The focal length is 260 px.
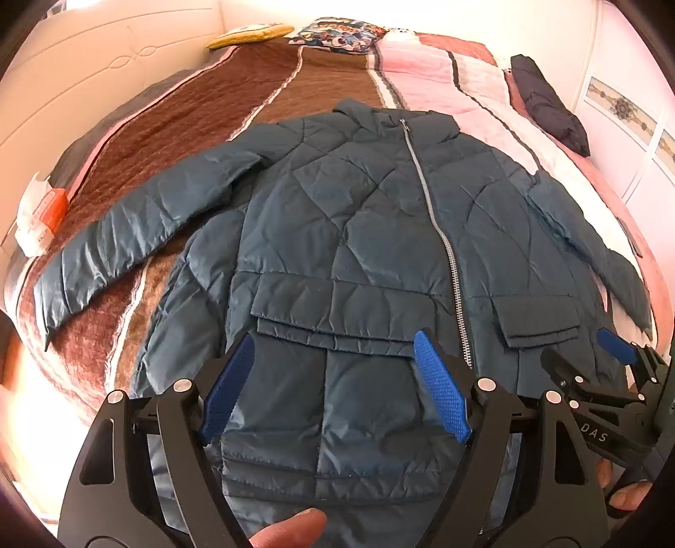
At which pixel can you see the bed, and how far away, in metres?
(177,127), 0.431 metres

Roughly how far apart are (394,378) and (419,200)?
0.693 ft

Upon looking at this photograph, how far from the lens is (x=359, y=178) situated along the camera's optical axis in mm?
297

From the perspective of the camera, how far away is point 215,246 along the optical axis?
22.5 centimetres

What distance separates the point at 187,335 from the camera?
169 millimetres

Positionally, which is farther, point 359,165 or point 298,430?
point 359,165

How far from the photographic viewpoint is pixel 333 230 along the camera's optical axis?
244 millimetres

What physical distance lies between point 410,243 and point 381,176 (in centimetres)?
11.0

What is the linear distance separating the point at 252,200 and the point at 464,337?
9.79 inches

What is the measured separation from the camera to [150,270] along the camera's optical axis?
0.246m

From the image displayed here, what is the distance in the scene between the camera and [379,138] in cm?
36.9

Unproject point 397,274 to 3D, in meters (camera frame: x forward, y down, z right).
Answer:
(0.225, 0.002, 0.058)

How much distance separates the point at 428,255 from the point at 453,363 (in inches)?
6.75

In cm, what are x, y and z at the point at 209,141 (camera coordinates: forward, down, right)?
(40.3, -24.4, -22.7)

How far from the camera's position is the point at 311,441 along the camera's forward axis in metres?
0.144

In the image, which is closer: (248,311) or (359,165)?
(248,311)

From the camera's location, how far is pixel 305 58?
0.837m

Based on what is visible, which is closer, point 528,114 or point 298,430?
point 298,430
